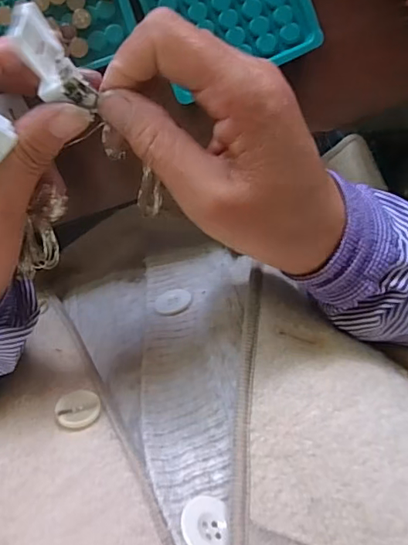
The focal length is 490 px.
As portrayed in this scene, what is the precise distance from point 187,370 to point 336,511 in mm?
94

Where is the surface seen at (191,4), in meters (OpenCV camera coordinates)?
(-0.008, -0.166, 0.281)

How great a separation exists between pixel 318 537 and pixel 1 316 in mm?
161

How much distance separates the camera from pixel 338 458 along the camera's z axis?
21.8cm

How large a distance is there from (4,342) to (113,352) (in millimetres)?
95

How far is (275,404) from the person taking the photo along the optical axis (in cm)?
23.5

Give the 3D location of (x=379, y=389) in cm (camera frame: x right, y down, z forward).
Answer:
(7.5, 4.8, 24.2)

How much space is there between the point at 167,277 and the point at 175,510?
0.522ft

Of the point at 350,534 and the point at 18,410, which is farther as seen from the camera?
the point at 18,410

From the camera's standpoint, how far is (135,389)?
0.898 feet

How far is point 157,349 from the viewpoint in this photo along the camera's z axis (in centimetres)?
29.7

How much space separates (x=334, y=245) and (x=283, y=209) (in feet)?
0.117

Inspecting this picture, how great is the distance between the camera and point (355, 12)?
30.0 centimetres

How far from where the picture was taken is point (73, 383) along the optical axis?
0.271 m

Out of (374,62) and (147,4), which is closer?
(147,4)

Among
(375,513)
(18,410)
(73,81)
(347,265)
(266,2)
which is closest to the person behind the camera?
(73,81)

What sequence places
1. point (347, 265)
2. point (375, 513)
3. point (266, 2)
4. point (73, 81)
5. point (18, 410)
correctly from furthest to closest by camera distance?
point (266, 2), point (18, 410), point (347, 265), point (375, 513), point (73, 81)

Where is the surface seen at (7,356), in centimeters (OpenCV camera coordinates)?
(-9.5, 3.9, 23.6)

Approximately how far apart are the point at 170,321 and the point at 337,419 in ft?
0.384

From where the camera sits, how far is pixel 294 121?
0.625ft

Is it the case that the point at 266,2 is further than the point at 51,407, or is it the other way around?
the point at 266,2

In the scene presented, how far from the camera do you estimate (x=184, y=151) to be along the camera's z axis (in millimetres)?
192

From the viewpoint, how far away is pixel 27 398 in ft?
0.854
